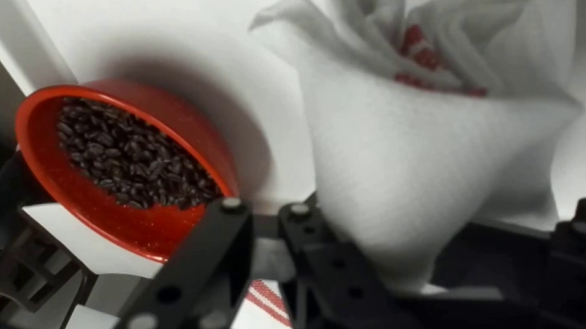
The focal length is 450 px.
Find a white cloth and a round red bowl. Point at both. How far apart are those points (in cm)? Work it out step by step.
White cloth: at (440, 106), depth ≈ 10.6 cm
Round red bowl: at (148, 231), depth ≈ 35.7 cm
Offset in the image plane ≈ 16.2 cm
Depth offset = 35.7 - 10.6 = 25.1 cm
Straight-line distance = √(offset in the image plane² + depth offset²) = √(16.2² + 25.1²) = 29.9 cm
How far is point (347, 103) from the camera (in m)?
0.116
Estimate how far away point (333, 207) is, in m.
0.121
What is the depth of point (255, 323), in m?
0.406
